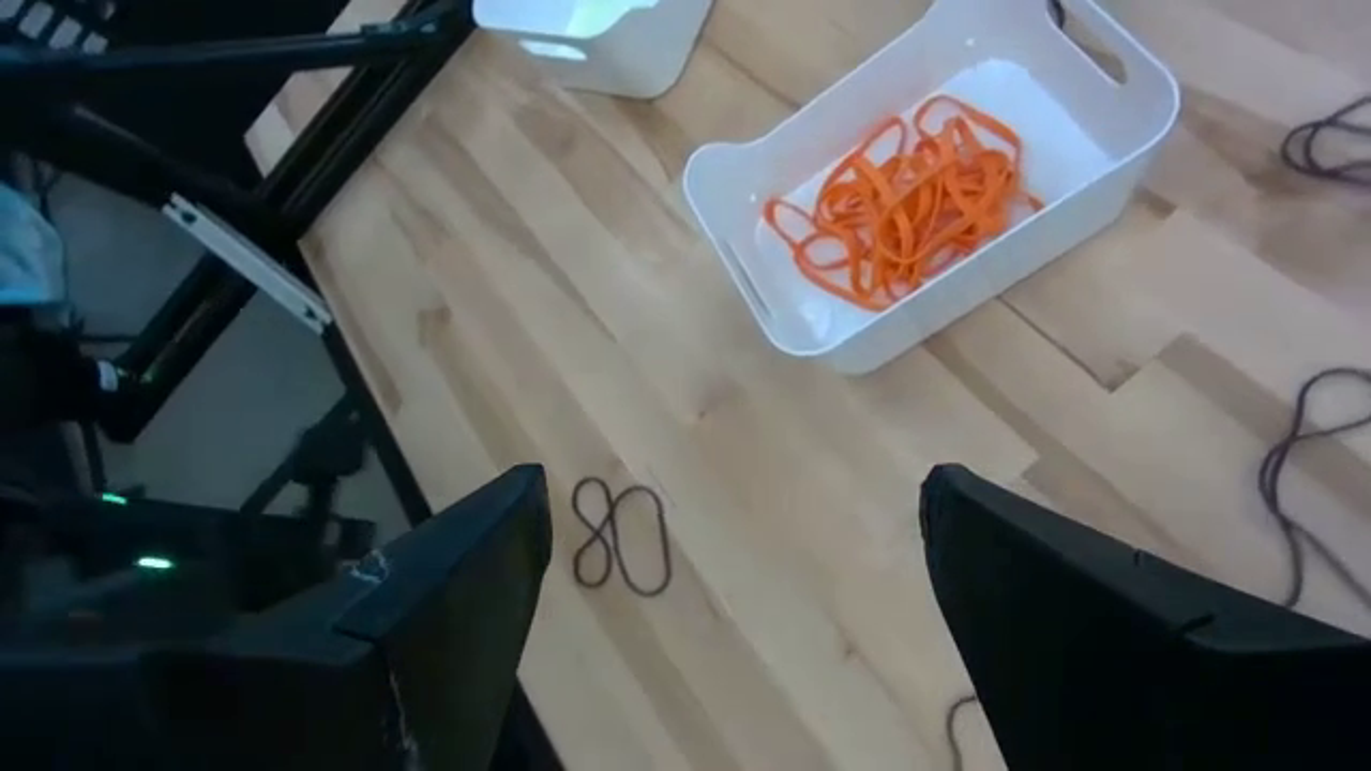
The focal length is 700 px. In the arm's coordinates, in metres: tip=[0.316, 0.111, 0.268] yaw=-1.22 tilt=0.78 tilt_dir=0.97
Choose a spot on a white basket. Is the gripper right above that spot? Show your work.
White basket: pixel (988, 52)
Where the gripper would land: (982, 541)
Gap right in the picture ≈ 0.030 m
Gap up in the picture ≈ 0.265 m
Picture right, in the arm's axes = (cos(yaw), sin(yaw)) = (cos(-1.22), sin(-1.22)) = (0.344, -0.939)
Picture up, in the arm's axes = (-sin(yaw), cos(yaw)) = (0.939, 0.344)
Move = gap right × picture right + gap up × picture up = 0.030 × (0.344, -0.939) + 0.265 × (0.939, 0.344) = (0.259, 0.063) m
New position = tip + move = (0.316, 0.111) + (0.259, 0.063) = (0.575, 0.174) m
Distance to move = √(0.259² + 0.063²) = 0.267 m
Lined up (within 0.02 m)? 0.267 ≥ 0.02, so no
